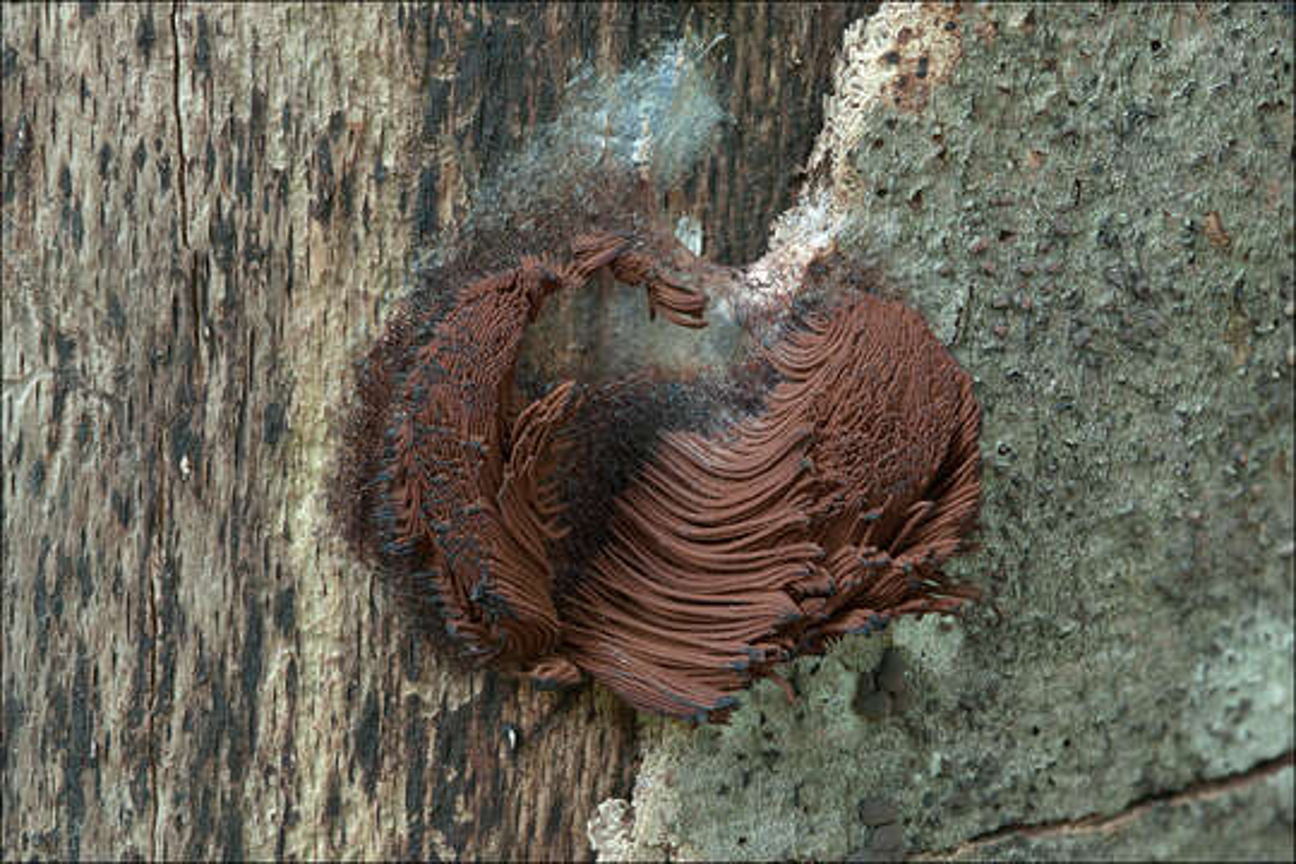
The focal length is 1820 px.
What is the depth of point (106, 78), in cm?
15.1
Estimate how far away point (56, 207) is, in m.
0.153
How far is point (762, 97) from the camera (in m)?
0.158
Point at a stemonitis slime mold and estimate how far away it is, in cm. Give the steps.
Location: (692, 495)
Edge pixels: (346, 442), (975, 510)
Size in pixels = sqrt((975 - 346)^2 + (510 - 442)^2) = 633 px
True size ≈ 5.2 cm
Depth = focal length * true size / size in pixels = 1820 * 5.2 / 633 = 15.0 cm
